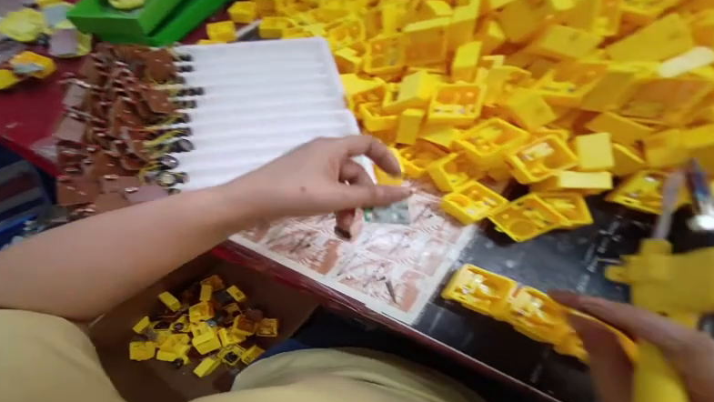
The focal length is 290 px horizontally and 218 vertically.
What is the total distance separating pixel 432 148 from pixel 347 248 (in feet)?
0.62

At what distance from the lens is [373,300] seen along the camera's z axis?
0.27 meters

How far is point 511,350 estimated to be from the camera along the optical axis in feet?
0.86

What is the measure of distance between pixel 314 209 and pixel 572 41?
0.34m

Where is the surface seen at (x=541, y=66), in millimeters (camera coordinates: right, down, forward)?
(182, -180, 386)

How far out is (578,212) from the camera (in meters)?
0.34

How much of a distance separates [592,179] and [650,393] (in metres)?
0.23

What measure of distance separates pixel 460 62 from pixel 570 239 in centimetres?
26.3

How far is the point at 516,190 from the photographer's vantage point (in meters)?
0.37

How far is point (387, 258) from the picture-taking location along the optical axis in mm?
301

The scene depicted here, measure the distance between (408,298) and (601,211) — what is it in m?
0.24

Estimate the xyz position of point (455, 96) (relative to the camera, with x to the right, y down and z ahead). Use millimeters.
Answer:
(91, -133, 343)

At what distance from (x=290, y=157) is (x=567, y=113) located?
32.2 centimetres

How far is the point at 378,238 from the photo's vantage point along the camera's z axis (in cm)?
31.2

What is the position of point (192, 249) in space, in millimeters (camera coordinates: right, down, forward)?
(-116, 44, 181)

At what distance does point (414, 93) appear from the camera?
348 mm

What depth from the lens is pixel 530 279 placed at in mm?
305

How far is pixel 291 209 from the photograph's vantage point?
174mm
